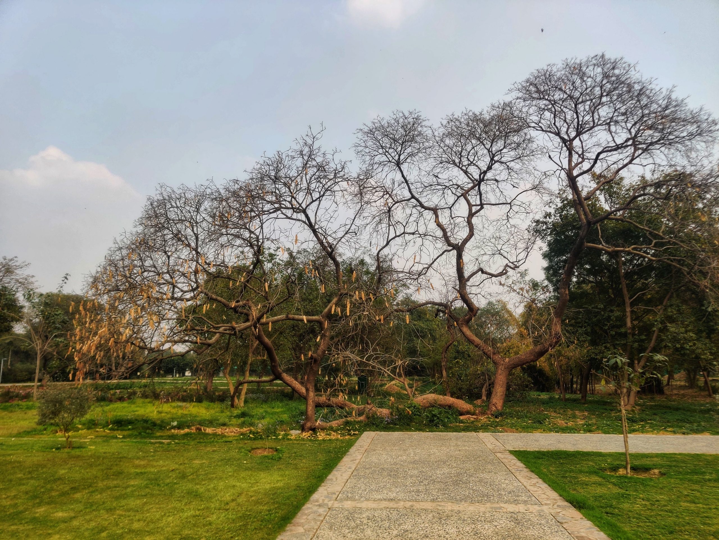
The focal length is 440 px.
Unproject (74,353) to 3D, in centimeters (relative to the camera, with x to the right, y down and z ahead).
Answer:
(-715, 208, 1096)

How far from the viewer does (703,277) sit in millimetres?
14359

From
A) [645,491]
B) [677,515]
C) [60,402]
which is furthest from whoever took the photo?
[60,402]

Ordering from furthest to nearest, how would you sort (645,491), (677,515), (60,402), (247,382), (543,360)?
(543,360), (247,382), (60,402), (645,491), (677,515)

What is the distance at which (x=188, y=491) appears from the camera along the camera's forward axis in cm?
599

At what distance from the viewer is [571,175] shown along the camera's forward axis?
14.5 meters

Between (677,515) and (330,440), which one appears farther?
(330,440)

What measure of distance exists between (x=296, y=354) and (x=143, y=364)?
12931mm

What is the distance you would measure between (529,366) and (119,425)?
20621 millimetres

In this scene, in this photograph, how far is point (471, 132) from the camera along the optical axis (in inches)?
573

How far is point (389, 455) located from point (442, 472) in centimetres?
154

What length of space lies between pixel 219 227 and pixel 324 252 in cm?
296

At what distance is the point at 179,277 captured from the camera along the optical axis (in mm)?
9711

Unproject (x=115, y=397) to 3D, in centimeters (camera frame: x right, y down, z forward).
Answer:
(-1171, 611, 2097)

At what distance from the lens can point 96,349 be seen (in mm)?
8789

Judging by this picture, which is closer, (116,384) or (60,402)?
(60,402)

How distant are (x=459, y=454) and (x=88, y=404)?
8320mm

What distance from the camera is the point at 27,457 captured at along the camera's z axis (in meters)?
8.38

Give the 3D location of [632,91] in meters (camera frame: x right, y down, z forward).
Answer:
(8.45, -5.51, 13.53)

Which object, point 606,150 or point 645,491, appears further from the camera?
point 606,150

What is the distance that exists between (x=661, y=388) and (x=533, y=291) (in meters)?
13.4

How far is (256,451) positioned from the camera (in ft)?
29.9

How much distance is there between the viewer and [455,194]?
49.8ft
